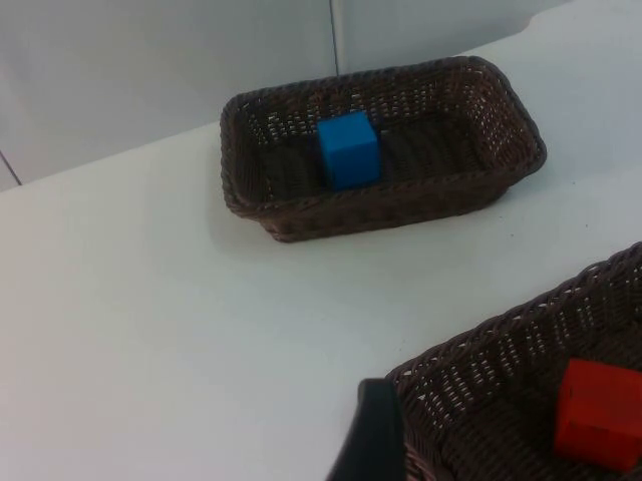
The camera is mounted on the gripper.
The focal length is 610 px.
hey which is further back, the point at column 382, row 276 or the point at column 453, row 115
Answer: The point at column 453, row 115 is further.
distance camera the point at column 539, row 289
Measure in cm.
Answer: I'd say 53.5 centimeters.
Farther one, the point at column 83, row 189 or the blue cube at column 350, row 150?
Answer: It would be the point at column 83, row 189.
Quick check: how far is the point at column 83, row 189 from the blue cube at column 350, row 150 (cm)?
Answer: Approximately 31.1 centimeters.
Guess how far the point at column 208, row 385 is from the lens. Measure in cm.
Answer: Roughly 50.5 centimeters from the viewpoint.
